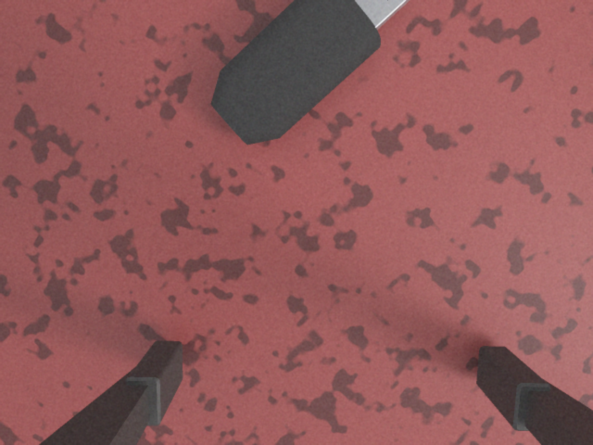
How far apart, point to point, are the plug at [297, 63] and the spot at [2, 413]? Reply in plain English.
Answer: roughly 111 mm
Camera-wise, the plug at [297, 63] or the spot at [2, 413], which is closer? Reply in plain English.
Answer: The plug at [297, 63] sits closer.
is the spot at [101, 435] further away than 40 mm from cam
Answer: Yes
